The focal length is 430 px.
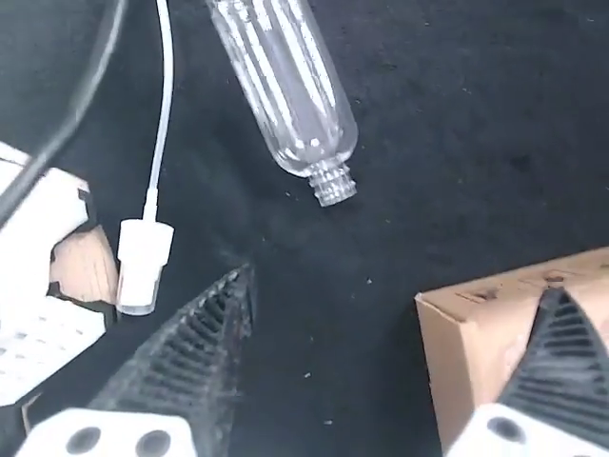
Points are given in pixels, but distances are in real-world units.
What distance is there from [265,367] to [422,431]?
0.308 feet

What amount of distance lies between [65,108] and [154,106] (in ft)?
0.135

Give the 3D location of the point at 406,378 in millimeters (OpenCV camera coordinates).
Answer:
(58, 84, 235)

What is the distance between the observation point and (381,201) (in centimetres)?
22.8

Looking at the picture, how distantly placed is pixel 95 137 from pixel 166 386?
157 mm

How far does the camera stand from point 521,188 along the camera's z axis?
0.783ft

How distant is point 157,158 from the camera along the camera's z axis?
210 mm

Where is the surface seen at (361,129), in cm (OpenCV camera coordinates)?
(3.2, -4.9, 22.4)

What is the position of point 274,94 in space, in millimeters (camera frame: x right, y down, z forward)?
(-11, -55, 186)

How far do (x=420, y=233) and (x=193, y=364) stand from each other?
0.165 m

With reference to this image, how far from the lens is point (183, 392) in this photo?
0.087 metres

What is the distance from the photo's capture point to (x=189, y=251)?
0.215 metres

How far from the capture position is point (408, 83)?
0.227 metres

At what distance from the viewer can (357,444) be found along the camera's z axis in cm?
23.2

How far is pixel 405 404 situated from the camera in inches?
9.27

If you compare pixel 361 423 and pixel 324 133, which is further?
pixel 361 423

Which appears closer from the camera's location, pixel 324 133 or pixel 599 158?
pixel 324 133

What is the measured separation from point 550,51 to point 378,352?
7.45 inches

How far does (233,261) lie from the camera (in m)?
0.218

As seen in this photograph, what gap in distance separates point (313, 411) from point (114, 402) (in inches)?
6.56
